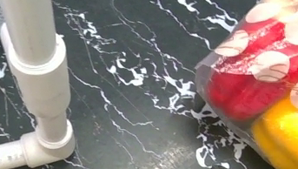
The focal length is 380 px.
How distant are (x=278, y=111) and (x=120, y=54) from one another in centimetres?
18.1

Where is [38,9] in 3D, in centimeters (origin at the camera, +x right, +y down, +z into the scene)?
(-5.3, -3.5, 17.9)

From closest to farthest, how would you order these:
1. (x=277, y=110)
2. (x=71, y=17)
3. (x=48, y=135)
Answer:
(x=48, y=135) → (x=277, y=110) → (x=71, y=17)

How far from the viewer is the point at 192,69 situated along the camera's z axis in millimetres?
432

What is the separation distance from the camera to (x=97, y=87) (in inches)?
16.05

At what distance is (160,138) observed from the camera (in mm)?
388

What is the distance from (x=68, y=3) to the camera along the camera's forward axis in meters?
0.457

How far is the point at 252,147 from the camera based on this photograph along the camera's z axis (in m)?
0.376

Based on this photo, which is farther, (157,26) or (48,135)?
(157,26)

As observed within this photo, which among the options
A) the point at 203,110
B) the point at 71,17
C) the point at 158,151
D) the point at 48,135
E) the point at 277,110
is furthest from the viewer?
the point at 71,17

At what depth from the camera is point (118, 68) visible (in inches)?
16.62

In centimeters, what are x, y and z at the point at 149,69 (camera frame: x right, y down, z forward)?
(-0.1, -1.6, 42.5)

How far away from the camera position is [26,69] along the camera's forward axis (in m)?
0.211

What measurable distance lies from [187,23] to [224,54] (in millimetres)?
134

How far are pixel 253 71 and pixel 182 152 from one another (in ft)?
0.361

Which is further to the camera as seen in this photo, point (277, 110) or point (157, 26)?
point (157, 26)

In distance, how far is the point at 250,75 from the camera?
1.078 feet

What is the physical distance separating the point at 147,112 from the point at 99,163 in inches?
2.94

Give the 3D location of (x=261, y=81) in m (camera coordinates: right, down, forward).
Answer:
(0.093, -0.002, 0.329)

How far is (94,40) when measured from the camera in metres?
0.436

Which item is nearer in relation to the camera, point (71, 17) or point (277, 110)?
point (277, 110)

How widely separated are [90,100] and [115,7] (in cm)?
12.7

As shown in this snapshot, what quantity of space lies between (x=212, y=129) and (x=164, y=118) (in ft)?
0.166
